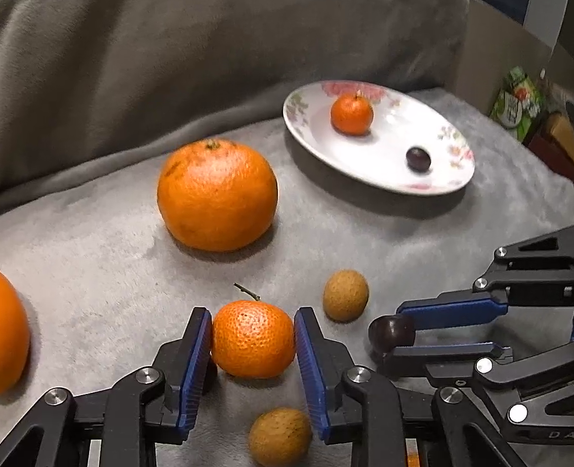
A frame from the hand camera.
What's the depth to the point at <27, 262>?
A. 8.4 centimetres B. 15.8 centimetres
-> B
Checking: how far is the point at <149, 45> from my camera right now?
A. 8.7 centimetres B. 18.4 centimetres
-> B
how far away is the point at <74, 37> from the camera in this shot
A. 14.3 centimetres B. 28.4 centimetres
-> A
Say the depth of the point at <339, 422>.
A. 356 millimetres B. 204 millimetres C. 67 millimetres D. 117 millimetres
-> C
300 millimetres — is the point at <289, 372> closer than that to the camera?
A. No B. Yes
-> B
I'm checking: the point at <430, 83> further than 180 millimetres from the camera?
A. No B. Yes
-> B
